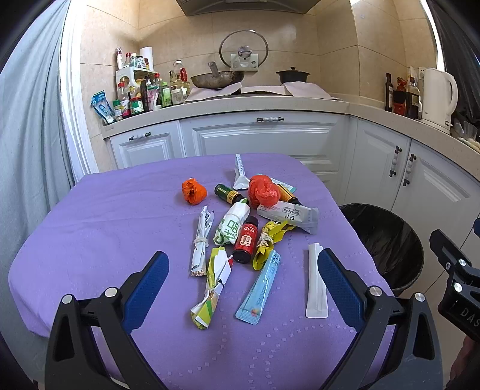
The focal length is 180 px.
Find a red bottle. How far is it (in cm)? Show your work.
Location: (245, 244)
Endpoints: (237, 236), (256, 242)
Apparent size = sqrt((256 - 237)**2 + (242 - 236)**2) = 20 px
Actual size ~ 2.4 cm
Depth = focal length * actual size / apparent size = 180 * 2.4 / 20 = 21.6 cm
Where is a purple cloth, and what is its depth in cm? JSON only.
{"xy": [107, 228], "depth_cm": 27.5}
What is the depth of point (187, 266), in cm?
21.1
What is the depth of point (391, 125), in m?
0.45
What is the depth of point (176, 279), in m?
0.19
